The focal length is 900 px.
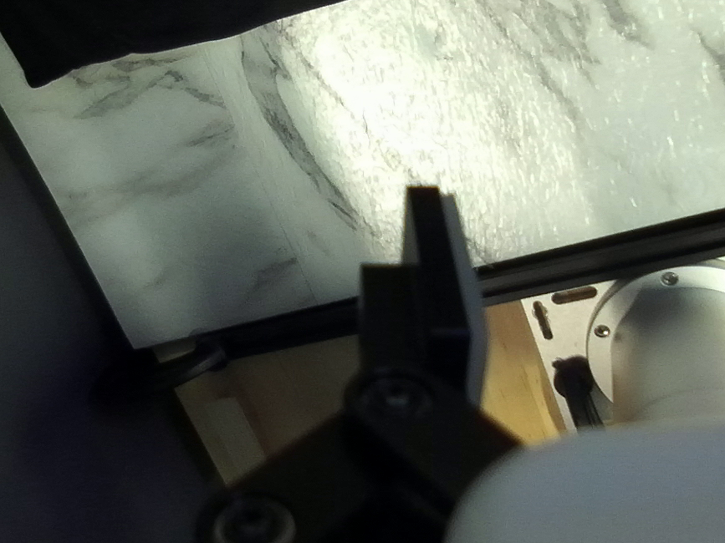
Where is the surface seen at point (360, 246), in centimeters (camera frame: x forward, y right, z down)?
(60.6, -0.1, -1.7)

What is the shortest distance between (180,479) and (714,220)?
457 millimetres

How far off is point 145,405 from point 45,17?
31.6cm

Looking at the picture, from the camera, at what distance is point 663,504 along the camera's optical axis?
0.236ft

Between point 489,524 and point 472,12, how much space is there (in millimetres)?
474

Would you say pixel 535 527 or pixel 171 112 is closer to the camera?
pixel 535 527

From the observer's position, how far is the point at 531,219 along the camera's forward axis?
57.0cm

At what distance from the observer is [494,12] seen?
0.51 meters

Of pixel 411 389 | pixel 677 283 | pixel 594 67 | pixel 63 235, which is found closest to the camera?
pixel 411 389

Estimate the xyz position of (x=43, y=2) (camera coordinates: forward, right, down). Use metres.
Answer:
(0.553, -0.201, -0.170)

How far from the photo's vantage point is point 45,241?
65.1cm

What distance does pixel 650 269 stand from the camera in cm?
57.0

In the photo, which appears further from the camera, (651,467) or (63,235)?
(63,235)

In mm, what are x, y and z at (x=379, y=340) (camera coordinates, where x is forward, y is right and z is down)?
(119, 2, 9)

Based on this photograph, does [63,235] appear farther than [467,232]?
Yes

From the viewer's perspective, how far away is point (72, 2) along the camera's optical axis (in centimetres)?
55.0

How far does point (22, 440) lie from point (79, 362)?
3.18 inches

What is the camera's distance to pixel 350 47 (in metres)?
0.54

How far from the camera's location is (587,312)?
0.60m

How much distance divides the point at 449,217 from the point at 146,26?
0.47 metres

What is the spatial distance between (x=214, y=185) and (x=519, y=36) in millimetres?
224

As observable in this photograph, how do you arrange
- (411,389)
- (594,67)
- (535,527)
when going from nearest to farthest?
(535,527) < (411,389) < (594,67)

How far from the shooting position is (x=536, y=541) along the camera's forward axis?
70 millimetres
